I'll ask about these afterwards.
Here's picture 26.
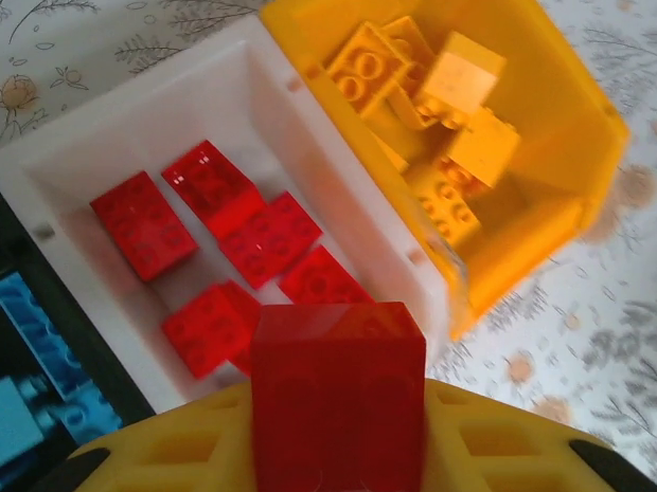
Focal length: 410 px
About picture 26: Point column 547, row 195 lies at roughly 10 inches from the camera.
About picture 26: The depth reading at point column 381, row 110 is 10 inches.
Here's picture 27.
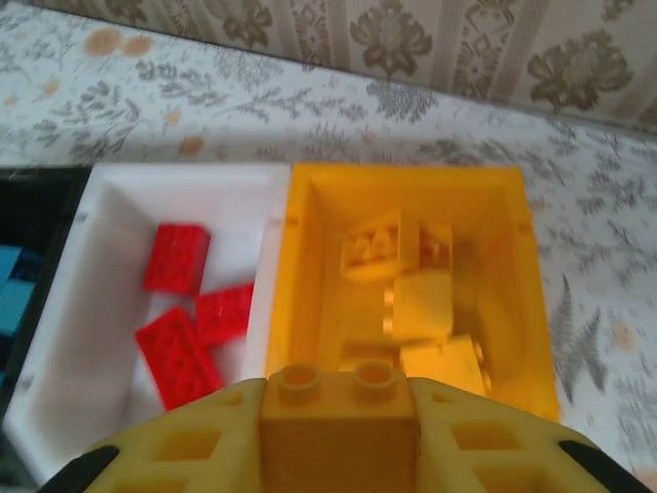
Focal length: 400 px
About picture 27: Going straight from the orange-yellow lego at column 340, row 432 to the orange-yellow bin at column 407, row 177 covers 6 inches.
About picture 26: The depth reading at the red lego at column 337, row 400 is 3 inches.
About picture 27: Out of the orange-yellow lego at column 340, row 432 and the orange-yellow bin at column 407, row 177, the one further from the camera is the orange-yellow bin.
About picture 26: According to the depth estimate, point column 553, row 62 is 8 inches from the camera.
